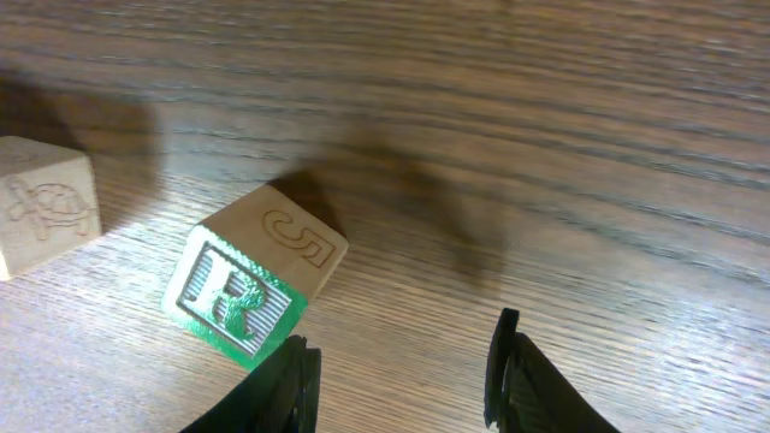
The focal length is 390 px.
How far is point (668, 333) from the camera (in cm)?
10.1
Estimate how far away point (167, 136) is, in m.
0.112
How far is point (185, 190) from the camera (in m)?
0.118
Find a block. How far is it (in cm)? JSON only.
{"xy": [262, 253], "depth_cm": 9.1}
